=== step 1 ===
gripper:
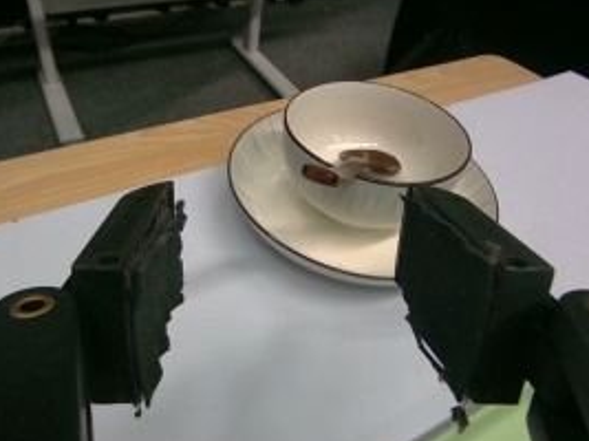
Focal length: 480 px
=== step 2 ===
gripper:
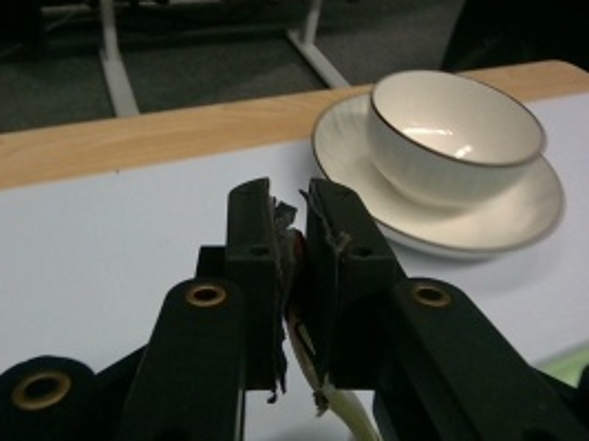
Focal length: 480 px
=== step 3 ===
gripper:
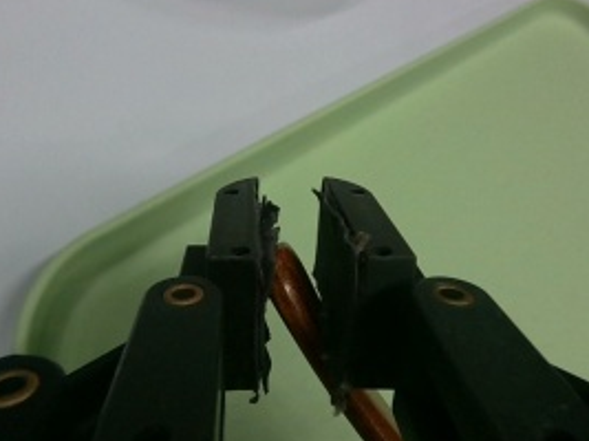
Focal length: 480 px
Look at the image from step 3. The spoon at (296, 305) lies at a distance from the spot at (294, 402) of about 4.5 centimetres.
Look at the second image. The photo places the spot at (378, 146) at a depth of 32.1 centimetres.
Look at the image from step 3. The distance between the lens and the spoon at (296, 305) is 9.4 centimetres.
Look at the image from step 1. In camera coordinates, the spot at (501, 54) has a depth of 128.1 centimetres.
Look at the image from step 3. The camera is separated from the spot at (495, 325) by 6.8 centimetres.
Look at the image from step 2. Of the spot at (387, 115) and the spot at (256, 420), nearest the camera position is the spot at (256, 420).
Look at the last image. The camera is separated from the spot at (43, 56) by 15.9 centimetres.
